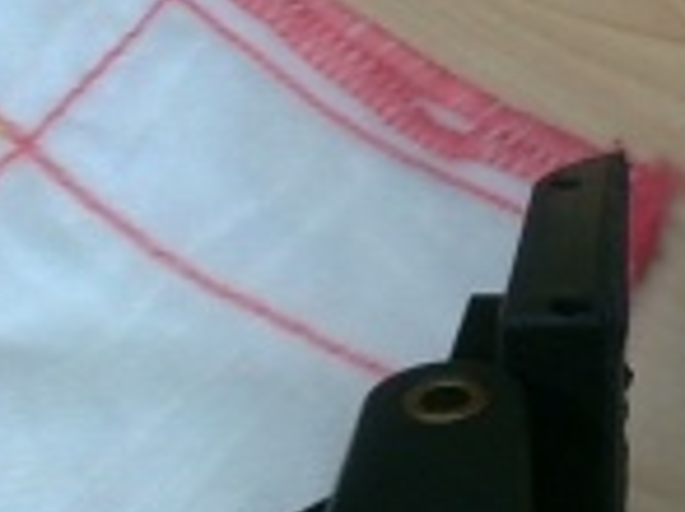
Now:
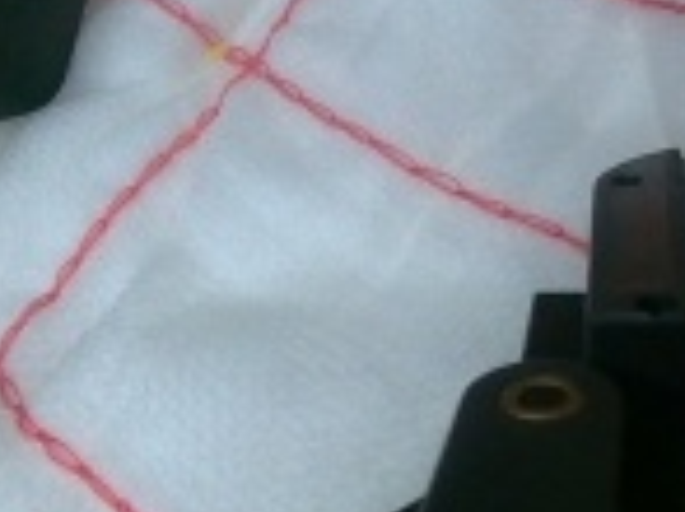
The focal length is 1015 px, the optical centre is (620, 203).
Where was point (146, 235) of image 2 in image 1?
out of view
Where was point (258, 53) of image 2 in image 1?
[32, 135]
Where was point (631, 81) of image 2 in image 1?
[340, 198]
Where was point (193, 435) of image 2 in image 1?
out of view
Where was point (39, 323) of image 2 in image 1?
out of view
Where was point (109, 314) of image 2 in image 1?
out of view
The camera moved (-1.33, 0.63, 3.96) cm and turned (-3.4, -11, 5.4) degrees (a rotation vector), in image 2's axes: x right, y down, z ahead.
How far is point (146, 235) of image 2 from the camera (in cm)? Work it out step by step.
In image 1: out of view, so can't triangulate
Estimated depth ≈ 10.2 cm
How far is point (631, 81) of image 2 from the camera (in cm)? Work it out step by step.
In image 1: (340, 198)
Lens distortion: small
Without the rotation = (340, 198) rotated by (3.4, 11, -5.4) degrees = (539, 155)
Shift in x = 539 − 631 = -92 px
Pixels from centre = 539 − 620 = -81 px
Depth = (focal length × move right − pixels from centre × move ahead) ÷ shift = (1015 × (-1.33) − (-81) × 3.96) ÷ (-92) = (-1349.95 − (-320.76)) ÷ (-92) = -1029.19 ÷ (-92) = 11.2 cm
